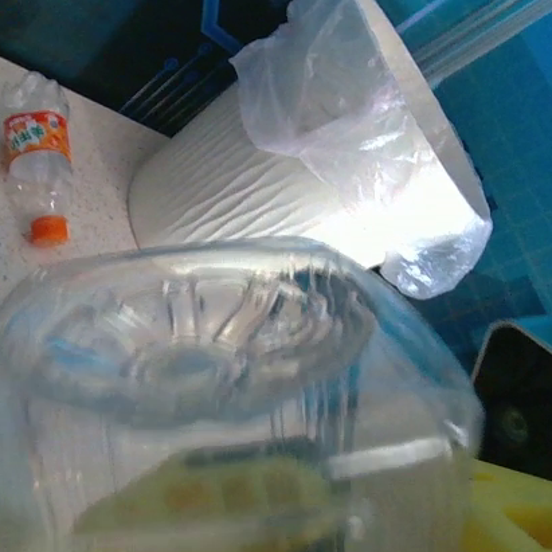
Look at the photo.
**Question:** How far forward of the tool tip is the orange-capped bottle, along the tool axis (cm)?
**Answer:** About 36.6 cm

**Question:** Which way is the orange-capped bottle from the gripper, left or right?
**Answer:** Left

